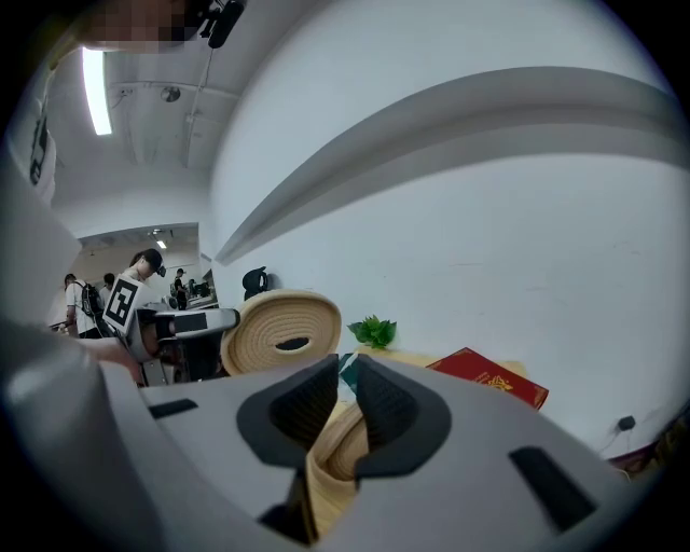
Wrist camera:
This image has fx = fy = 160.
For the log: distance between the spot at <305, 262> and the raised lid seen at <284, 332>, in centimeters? The straight-line distance between the spot at <305, 262> and the raised lid seen at <284, 332> is 65.3 centimeters.
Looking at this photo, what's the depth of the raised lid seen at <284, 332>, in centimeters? In camera coordinates, the raised lid seen at <284, 332> has a depth of 24.2 centimeters.
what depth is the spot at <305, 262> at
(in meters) In this image, the depth of the spot at <305, 262> is roughly 0.864 meters.
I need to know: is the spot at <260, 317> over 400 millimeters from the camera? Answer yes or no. no
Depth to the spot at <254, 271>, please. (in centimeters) The range from the camera to the spot at <254, 271> is 108.3 centimeters.
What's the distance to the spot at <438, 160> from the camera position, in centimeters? From the lens, the spot at <438, 160> is about 39.2 centimeters away.
